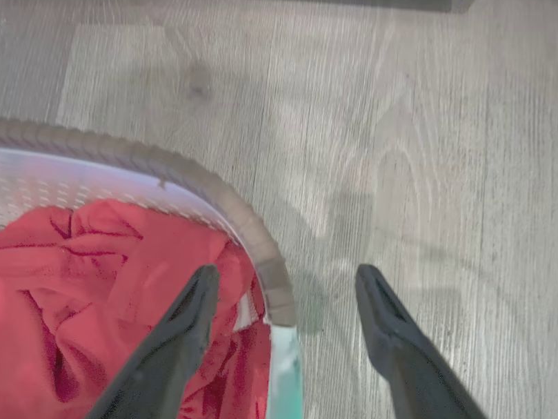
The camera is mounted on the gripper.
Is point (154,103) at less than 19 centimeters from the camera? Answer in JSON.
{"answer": false}
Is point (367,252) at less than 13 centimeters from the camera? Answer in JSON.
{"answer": false}
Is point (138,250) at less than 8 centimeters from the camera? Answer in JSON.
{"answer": false}
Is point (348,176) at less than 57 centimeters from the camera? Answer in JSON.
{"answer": true}
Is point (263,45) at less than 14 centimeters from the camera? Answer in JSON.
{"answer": false}
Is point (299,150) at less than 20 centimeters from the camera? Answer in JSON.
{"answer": false}
